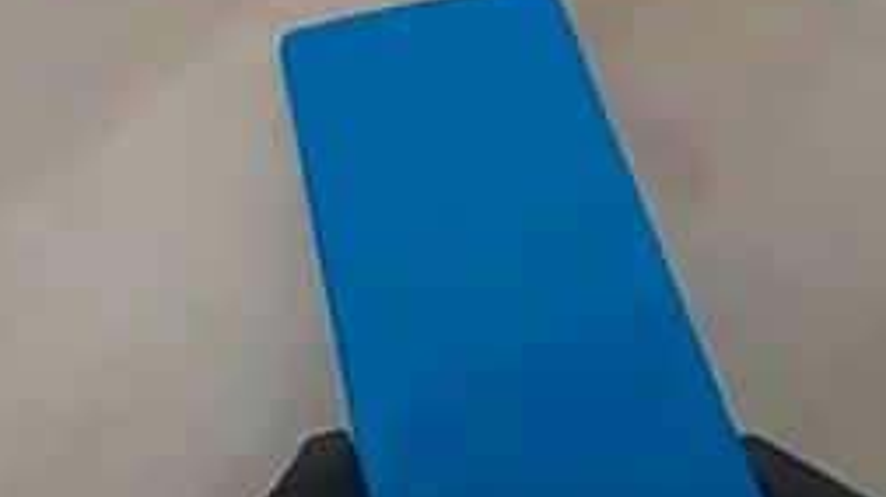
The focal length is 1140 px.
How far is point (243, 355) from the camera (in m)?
0.115
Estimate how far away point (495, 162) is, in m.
0.105
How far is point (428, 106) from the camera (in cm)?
10.9
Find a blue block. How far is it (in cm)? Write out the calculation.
Location: (537, 418)
Edge pixels: (334, 332), (660, 251)
Apparent span = √((660 − 334)² + (332 − 251)²) = 336 px
Real span ≈ 2.9 cm
Depth = focal length × real span ÷ apparent span = 1140 × 2.9 ÷ 336 = 9.8 cm
